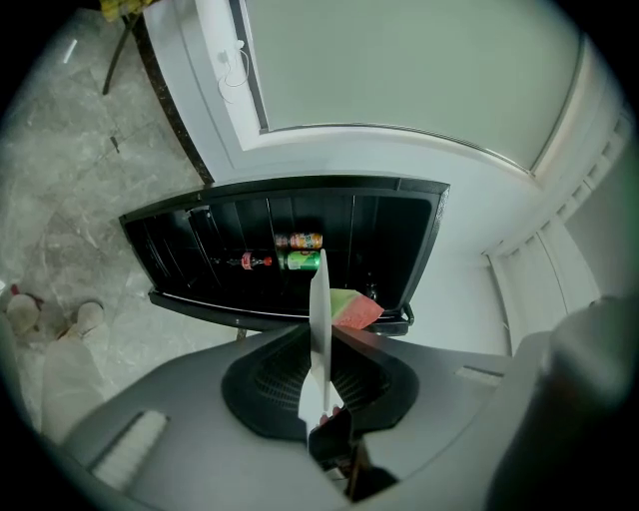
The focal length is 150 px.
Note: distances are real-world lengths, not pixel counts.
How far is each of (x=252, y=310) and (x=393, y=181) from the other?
0.48 metres

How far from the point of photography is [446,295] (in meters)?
1.14

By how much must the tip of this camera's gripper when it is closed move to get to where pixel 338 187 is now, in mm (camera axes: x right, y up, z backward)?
(23, 161, -126)

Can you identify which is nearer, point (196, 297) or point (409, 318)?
point (409, 318)

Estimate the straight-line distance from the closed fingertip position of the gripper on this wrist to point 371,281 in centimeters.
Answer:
35.6

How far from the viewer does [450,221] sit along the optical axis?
2.997 feet

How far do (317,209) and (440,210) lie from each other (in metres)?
0.42

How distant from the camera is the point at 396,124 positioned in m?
0.62

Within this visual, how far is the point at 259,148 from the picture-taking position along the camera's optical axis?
2.015ft

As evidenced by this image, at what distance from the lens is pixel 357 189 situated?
23.6 centimetres

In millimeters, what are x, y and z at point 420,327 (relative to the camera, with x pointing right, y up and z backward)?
(848, -639, -1053)

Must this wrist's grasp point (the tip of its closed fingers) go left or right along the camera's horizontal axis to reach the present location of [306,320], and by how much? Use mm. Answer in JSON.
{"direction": "left", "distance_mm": 47}

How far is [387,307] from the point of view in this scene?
40.0 centimetres

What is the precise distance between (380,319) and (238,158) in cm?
94.1

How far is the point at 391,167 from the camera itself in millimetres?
646

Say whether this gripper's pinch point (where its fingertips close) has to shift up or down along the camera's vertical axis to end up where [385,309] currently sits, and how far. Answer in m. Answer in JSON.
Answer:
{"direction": "down", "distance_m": 0.113}

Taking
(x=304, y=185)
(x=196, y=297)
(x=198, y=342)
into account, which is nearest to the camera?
(x=304, y=185)

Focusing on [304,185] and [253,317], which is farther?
[253,317]

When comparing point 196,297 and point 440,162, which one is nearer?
point 196,297

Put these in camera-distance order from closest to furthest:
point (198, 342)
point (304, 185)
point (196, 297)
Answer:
point (304, 185), point (196, 297), point (198, 342)

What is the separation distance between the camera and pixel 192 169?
67.4 centimetres

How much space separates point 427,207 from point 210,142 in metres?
0.96

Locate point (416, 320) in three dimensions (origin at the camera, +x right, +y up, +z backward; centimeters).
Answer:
(82.1, -58.5, -108.7)

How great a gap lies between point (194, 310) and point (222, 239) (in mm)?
365

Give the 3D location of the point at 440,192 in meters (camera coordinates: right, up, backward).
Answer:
(0.219, 0.109, -0.220)

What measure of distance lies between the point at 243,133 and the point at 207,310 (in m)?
0.81

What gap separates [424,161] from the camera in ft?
1.95
